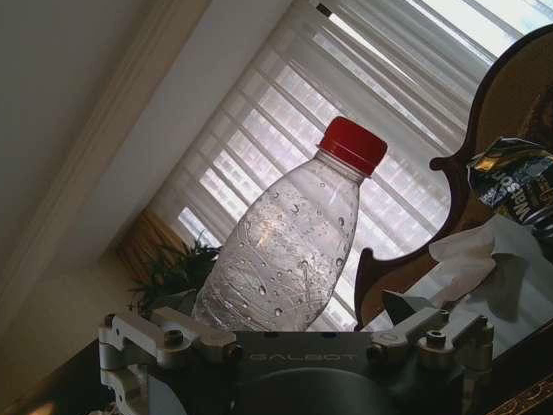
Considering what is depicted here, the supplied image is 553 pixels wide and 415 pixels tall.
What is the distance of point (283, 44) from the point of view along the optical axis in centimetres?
271.4

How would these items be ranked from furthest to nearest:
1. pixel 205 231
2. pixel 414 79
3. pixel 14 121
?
pixel 205 231, pixel 414 79, pixel 14 121

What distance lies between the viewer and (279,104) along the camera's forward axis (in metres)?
2.759

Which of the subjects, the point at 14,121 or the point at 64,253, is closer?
the point at 14,121

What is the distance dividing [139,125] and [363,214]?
1476 mm

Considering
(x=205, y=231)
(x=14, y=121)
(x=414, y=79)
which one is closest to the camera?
(x=14, y=121)

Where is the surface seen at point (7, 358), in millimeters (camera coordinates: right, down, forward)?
(-1980, 1113, 2829)

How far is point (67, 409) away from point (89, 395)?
0.409 ft

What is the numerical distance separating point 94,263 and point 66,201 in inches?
33.65

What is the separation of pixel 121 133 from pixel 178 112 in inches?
15.94

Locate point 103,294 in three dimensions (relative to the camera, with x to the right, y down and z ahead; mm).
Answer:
(-1307, 659, 2930)

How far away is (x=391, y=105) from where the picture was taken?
2.478 meters

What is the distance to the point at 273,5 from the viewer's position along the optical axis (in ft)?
7.726

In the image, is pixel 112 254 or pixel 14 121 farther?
pixel 112 254

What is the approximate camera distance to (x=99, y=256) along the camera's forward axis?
10.185 ft

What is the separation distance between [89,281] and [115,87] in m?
1.558

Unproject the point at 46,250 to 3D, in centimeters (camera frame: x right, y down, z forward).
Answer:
(-150.7, 28.2, 253.0)

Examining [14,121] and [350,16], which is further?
[350,16]

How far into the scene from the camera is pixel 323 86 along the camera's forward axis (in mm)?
2631

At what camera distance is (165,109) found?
2288mm

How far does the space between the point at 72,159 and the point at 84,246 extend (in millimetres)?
754

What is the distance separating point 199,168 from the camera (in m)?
3.066

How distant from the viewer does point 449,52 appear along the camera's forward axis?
233.9 centimetres
